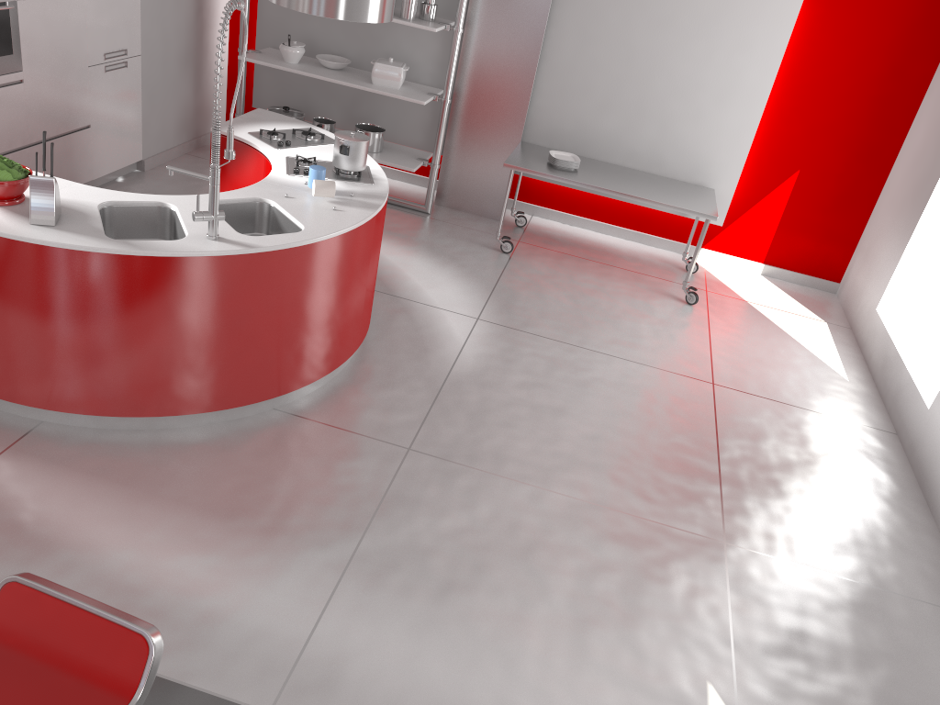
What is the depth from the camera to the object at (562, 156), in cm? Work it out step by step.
Edge pixels: (549, 152), (579, 159)
True size across the line of sight: about 23.4 cm
Apparent size = sqrt((579 - 549)^2 + (159 - 152)^2) = 31 px
Focal length: about 810 px
Depth = focal length * true size / apparent size = 810 * 23.4 / 31 = 611.4 cm
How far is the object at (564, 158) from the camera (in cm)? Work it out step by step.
Edge pixels: (548, 156), (580, 159)
True size across the line of sight: about 23.4 cm
Apparent size = sqrt((580 - 548)^2 + (159 - 156)^2) = 32 px
Depth = focal length * true size / apparent size = 810 * 23.4 / 32 = 592.3 cm
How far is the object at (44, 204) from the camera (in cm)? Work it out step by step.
Edge pixels: (44, 176), (46, 225)
True size across the line of sight: about 19.2 cm
Apparent size = sqrt((46 - 44)^2 + (225 - 176)^2) = 49 px
Depth = focal length * true size / apparent size = 810 * 19.2 / 49 = 317.4 cm
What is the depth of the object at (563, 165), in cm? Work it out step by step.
Edge pixels: (548, 162), (578, 167)
True size across the line of sight: about 23.0 cm
Apparent size = sqrt((578 - 548)^2 + (167 - 162)^2) = 30 px
Depth = focal length * true size / apparent size = 810 * 23.0 / 30 = 621.0 cm
